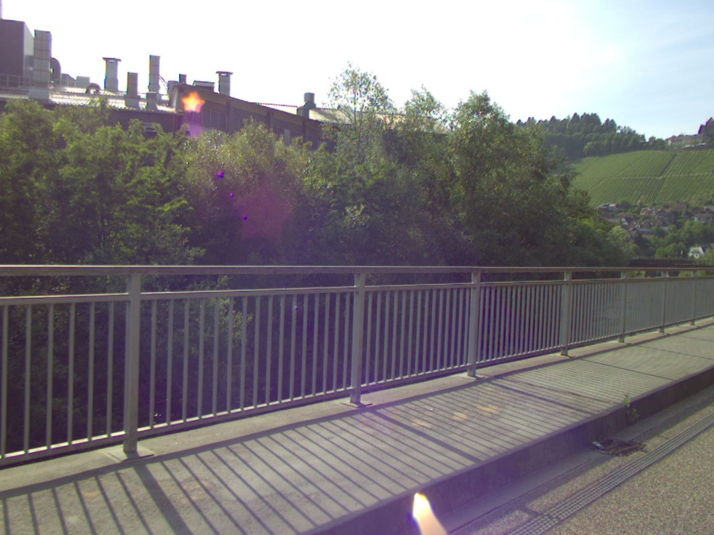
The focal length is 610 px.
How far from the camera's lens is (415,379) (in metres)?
24.1

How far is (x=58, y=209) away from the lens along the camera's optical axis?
2181 cm

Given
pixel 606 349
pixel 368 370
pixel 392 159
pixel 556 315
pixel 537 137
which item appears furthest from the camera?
pixel 537 137

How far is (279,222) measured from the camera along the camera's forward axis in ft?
91.6

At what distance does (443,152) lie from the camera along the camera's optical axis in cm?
4322

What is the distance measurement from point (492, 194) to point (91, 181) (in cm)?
2910

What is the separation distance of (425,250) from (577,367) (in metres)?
29.2

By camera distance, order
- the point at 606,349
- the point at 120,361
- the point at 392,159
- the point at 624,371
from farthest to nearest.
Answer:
the point at 392,159
the point at 120,361
the point at 606,349
the point at 624,371

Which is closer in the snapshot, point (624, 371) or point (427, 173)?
point (624, 371)

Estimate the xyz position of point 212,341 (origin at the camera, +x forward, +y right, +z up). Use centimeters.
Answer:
(1825, -438, -218)

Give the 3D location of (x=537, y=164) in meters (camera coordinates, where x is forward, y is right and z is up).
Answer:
(51.18, 14.09, 7.87)

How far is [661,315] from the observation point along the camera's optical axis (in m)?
12.3

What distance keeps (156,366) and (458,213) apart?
99.9 ft

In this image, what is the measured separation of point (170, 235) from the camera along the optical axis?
24565 mm

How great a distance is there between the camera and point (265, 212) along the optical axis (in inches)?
1081

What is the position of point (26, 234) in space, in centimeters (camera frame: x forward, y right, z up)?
(2011, -1155, 110)

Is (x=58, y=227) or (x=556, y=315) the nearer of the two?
(x=556, y=315)

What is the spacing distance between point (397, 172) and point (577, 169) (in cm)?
1726

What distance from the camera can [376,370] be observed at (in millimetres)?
30787

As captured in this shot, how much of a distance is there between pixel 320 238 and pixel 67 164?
50.9 feet

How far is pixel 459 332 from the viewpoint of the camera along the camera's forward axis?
6.78 m

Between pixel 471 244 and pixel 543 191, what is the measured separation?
8090 millimetres

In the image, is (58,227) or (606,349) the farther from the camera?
(58,227)
